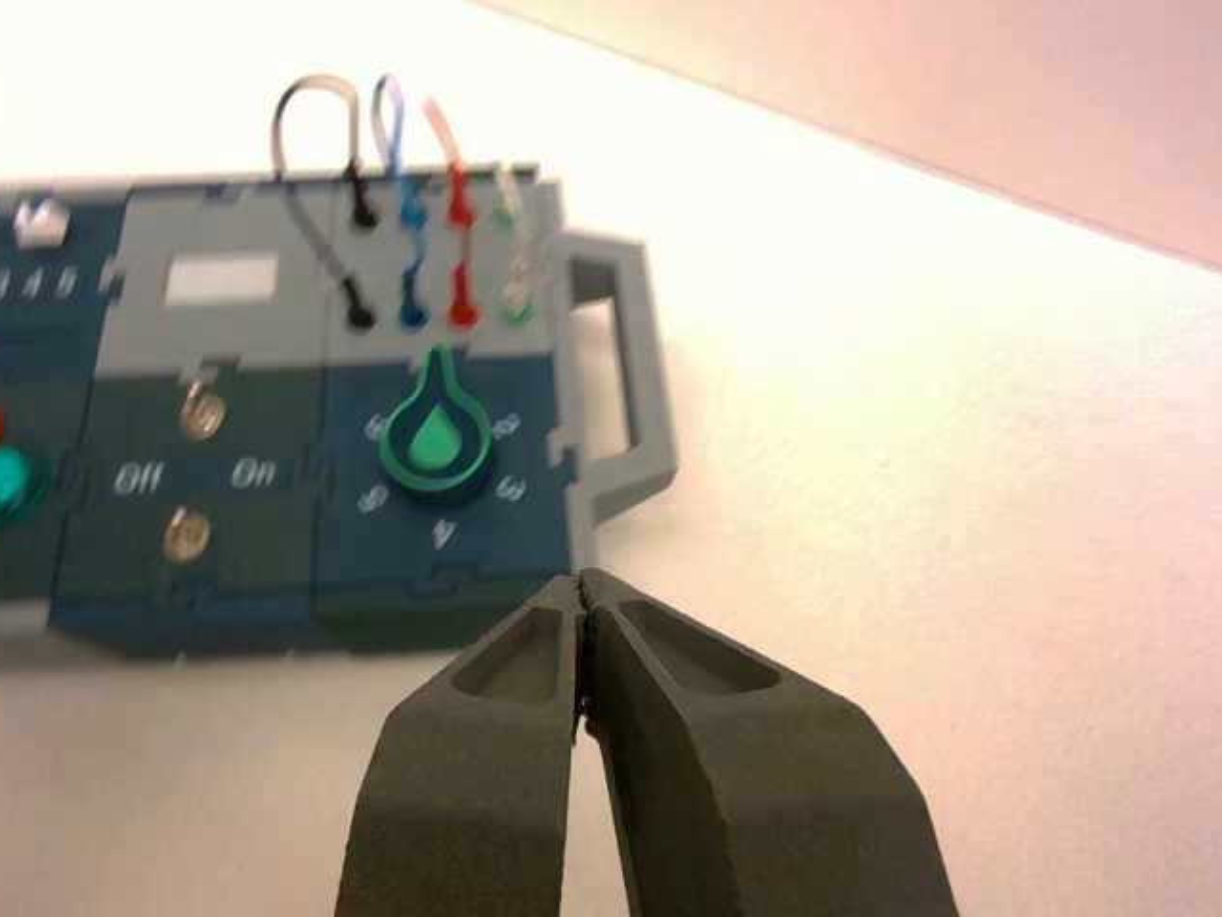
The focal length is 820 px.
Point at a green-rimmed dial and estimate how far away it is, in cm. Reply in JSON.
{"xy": [434, 438], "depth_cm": 31.1}
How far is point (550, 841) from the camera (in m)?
0.069
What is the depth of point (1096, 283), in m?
0.471
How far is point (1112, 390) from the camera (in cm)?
44.2
